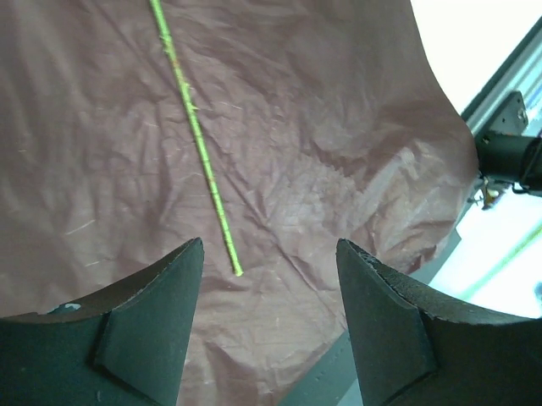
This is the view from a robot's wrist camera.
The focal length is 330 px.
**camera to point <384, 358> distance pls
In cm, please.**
Somewhere near 8.9 cm.

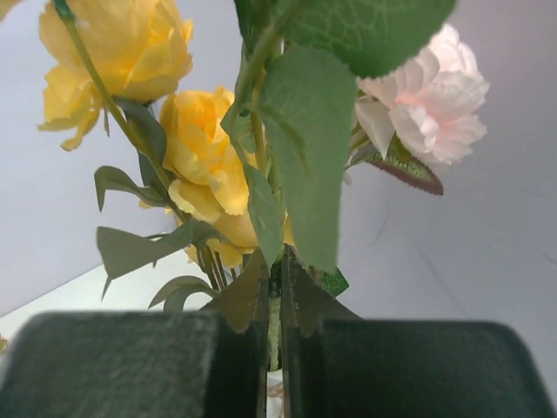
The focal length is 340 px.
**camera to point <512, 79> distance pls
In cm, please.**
Somewhere near 19.1 cm.

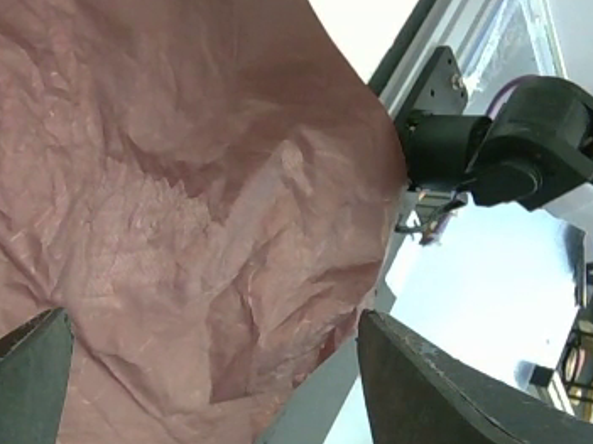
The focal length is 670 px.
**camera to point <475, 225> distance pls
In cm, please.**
Somewhere near 67.4 cm.

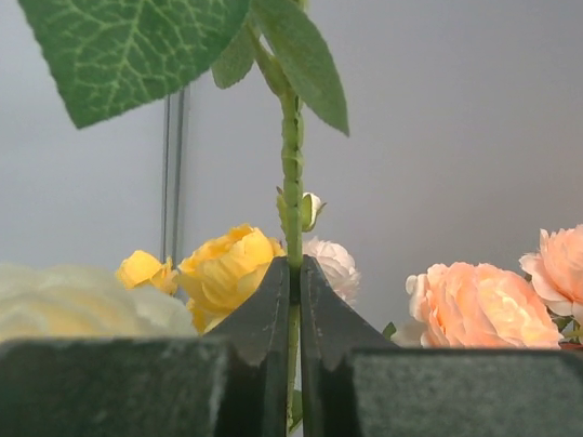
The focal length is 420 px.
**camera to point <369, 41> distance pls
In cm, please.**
Somewhere near 46.2 cm.

